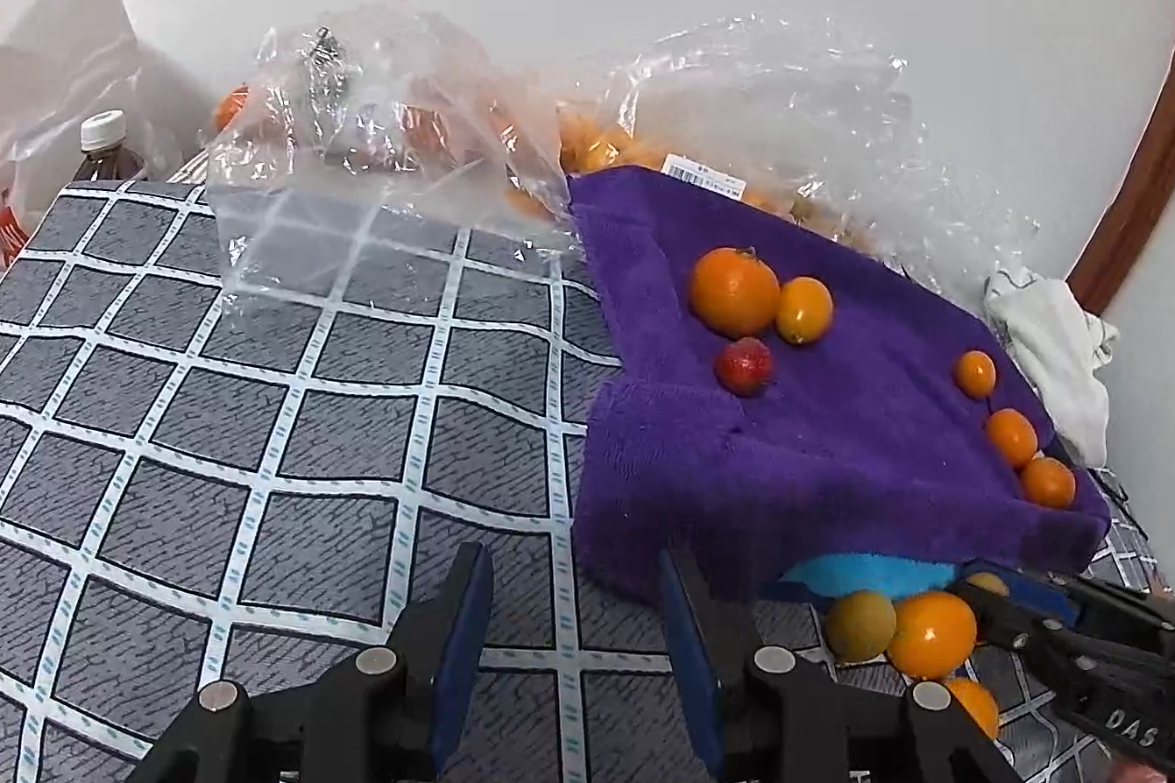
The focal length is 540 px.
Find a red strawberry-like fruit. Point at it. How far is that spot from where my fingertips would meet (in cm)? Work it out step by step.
Where the fingertips would meet: pixel (571, 560), depth ≈ 13.1 cm
Red strawberry-like fruit: pixel (746, 364), depth ≈ 20.2 cm
Forward = object depth - fingertip depth = 20.2 - 13.1 = 7.1 cm
Right of the fingertips ≈ 6.8 cm
Down from the fingertips ≈ -5.6 cm
Straight-line distance = √(forward² + right² + down²) = √(7.1² + 6.8² + (-5.6)²) = 11.3 cm
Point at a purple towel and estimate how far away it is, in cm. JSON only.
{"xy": [872, 400], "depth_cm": 25.1}
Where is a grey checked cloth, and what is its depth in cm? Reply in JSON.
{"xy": [137, 495], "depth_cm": 10.8}
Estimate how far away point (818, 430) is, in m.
0.216
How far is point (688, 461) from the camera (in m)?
0.131
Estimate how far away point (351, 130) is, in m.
0.209
